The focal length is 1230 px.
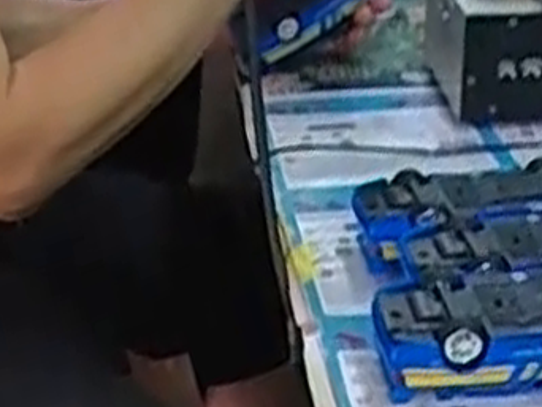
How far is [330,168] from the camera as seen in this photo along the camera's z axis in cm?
78.3

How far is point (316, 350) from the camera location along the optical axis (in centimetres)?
58.6

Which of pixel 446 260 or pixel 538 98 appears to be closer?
pixel 446 260

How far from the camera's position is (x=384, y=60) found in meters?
0.939

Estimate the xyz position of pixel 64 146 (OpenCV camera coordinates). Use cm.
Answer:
(-12.6, -3.5, 75.0)

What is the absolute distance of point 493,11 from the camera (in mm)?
808

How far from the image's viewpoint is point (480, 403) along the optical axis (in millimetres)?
547

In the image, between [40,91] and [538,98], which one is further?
[538,98]

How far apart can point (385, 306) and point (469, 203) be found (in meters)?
0.109

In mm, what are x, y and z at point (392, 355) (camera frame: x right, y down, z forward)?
(52, 65, 531)

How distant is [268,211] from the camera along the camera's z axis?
0.699 meters

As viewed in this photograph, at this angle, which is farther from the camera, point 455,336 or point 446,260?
point 446,260

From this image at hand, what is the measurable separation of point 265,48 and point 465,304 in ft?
1.283

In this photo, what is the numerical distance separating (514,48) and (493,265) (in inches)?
10.49

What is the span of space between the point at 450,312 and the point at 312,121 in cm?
31.7

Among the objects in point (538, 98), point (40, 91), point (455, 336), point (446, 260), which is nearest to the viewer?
point (455, 336)

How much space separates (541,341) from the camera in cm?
53.1

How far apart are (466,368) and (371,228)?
0.120 m

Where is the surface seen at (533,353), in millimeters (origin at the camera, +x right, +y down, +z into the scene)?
(113, 65, 532)

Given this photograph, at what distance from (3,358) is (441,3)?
404mm

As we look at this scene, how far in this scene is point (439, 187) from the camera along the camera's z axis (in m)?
0.660

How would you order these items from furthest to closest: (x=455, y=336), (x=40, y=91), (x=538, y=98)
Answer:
(x=538, y=98)
(x=40, y=91)
(x=455, y=336)

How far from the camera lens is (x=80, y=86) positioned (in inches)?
29.07
